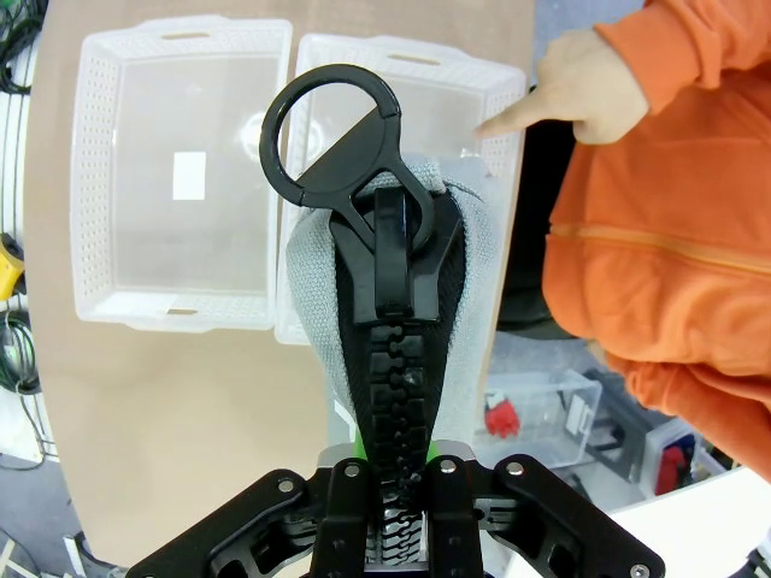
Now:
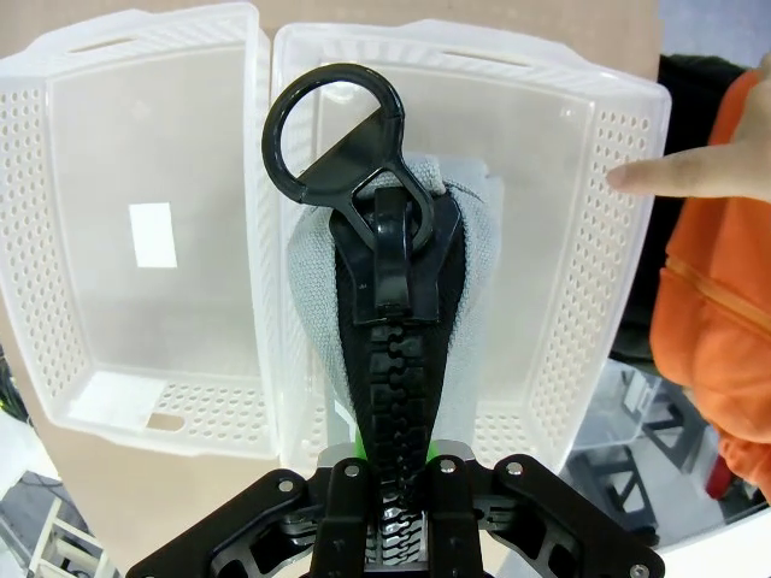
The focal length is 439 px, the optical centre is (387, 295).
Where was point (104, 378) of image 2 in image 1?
[122, 295]
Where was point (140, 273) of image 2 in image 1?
[173, 205]
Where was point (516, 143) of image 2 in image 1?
[435, 120]
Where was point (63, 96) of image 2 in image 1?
[134, 75]
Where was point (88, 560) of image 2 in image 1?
out of view
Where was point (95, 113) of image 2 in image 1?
[159, 88]
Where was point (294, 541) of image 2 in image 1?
on the gripper
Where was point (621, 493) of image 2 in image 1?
hidden
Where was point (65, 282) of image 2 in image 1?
[108, 212]
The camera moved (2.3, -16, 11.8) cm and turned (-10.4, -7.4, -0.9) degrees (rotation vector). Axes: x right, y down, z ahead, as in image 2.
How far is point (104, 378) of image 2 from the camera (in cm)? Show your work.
In image 1: (122, 295)
Lens distortion: too large to triangulate
Depth ≈ 33.7 cm
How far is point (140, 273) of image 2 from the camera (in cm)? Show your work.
In image 1: (173, 205)
Lens distortion: too large to triangulate
Depth ≈ 30.7 cm
